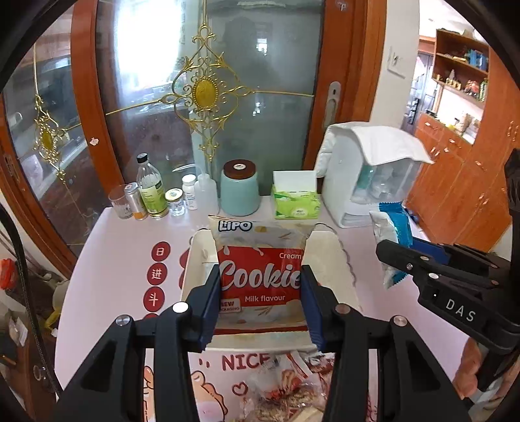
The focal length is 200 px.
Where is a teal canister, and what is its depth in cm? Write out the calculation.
Pixel: (240, 188)
Edges: (220, 188), (258, 187)
Size in the image = sqrt((258 - 220)^2 + (188 - 187)^2) = 38 px
Physical size ≈ 10.2 cm
Distance = focal length * physical size / size in the image = 200 * 10.2 / 38 = 53.7 cm
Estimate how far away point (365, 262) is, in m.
0.467
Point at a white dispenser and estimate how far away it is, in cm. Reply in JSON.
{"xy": [367, 172], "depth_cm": 42.9}
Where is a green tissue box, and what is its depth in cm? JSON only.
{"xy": [296, 201], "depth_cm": 53.2}
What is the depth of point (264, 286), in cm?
10.3
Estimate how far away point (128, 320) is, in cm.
6.1
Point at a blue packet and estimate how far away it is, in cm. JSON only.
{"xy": [393, 234], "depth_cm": 13.7}
